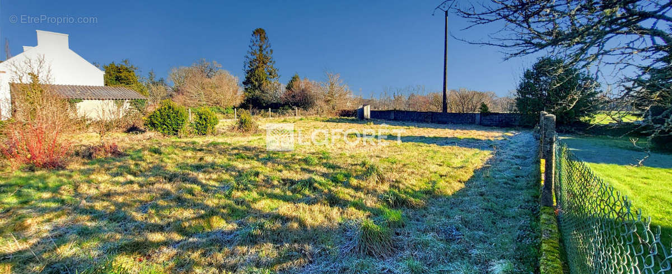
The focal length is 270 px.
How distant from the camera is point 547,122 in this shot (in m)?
3.45

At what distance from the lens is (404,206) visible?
383cm

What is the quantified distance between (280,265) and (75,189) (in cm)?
426

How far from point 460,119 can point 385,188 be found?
1591 cm

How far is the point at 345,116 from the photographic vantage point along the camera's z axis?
24453mm

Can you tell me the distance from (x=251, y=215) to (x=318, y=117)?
63.7 ft

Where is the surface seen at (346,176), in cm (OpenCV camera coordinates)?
(21, 76, 514)

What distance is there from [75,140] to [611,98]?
1248 cm

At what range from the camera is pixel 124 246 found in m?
2.69

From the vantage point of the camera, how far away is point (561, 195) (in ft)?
9.75

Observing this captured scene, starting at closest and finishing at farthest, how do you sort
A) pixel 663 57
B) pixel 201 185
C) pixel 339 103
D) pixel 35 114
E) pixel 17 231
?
1. pixel 663 57
2. pixel 17 231
3. pixel 201 185
4. pixel 35 114
5. pixel 339 103

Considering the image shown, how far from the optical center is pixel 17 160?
568cm

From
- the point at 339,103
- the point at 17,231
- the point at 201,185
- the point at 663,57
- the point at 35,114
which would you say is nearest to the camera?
the point at 663,57

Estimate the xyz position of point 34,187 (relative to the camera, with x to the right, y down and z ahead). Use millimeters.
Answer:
(-4993, 839, 4500)

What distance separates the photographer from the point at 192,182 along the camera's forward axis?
188 inches

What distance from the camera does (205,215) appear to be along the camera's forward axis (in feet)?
11.2

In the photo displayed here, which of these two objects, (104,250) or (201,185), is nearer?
(104,250)

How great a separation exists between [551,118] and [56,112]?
9.12m

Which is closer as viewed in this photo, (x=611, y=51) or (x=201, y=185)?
(x=611, y=51)

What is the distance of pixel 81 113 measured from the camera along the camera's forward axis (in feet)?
50.0

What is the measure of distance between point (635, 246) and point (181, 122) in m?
12.5

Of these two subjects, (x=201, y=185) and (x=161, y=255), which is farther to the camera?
(x=201, y=185)

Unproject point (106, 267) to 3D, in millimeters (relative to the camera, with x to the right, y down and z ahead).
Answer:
(-1877, 1066, 2225)
